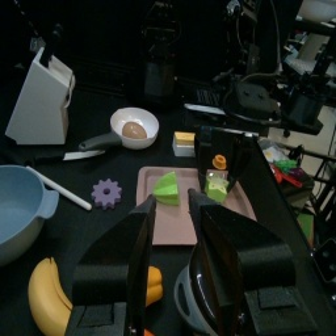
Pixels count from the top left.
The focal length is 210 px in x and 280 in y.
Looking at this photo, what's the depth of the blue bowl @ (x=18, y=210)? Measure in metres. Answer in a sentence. The blue bowl @ (x=18, y=210) appears at a camera distance of 0.316 m.
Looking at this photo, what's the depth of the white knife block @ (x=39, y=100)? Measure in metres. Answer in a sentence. The white knife block @ (x=39, y=100) appears at a camera distance of 0.386 m.
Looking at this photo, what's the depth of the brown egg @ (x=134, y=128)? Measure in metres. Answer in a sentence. The brown egg @ (x=134, y=128) appears at a camera distance of 0.467 m.
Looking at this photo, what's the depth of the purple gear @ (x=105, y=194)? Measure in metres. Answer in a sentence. The purple gear @ (x=105, y=194) appears at a camera distance of 0.366 m.
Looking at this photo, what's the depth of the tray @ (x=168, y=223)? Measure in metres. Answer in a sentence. The tray @ (x=168, y=223) appears at a camera distance of 0.358 m.
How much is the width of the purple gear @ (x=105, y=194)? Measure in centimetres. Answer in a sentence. The purple gear @ (x=105, y=194) is approximately 5.2 cm in width.
